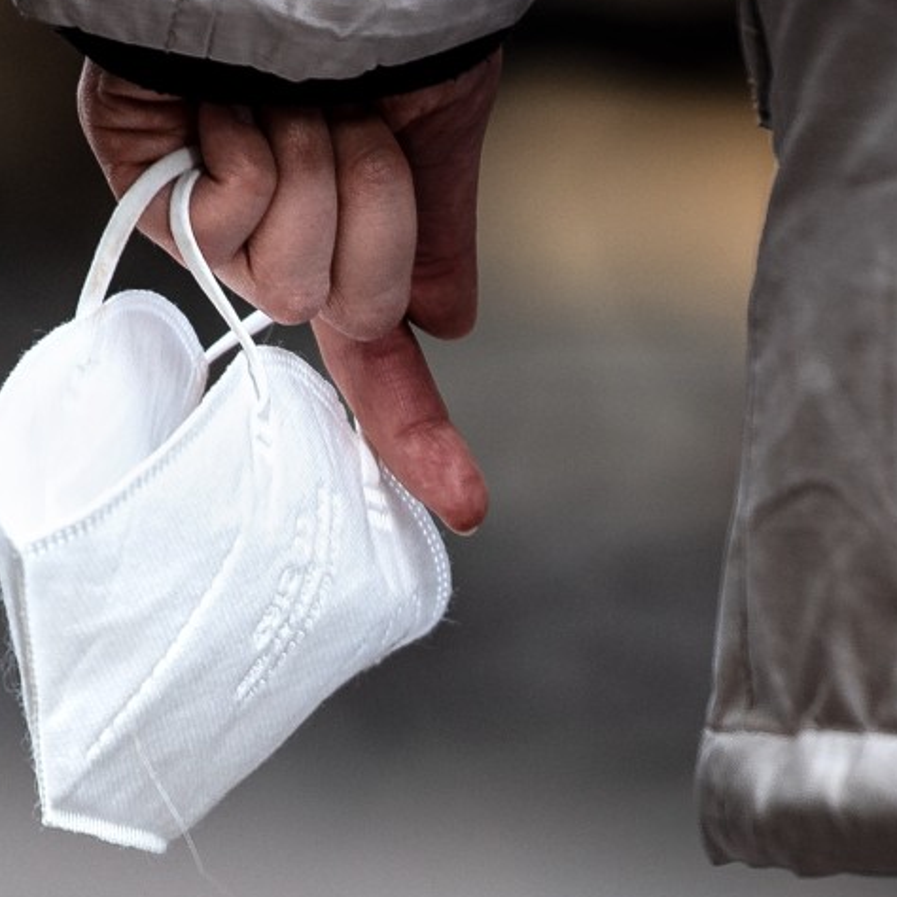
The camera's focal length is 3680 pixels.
### The point at <108, 540> from the white ffp2 mask located at <186, 549>, distance?
approx 2.4 cm

### Is the white ffp2 mask located at <186, 549> nearer to the camera than the point at <846, 434>, or the other way round?
The point at <846, 434>, it seems.

### need distance the point at <774, 534> to the point at <846, 434>
It comes to 2.6 cm.

### farther from camera: the point at <774, 534> or the point at <78, 714>?
Probably the point at <78, 714>.

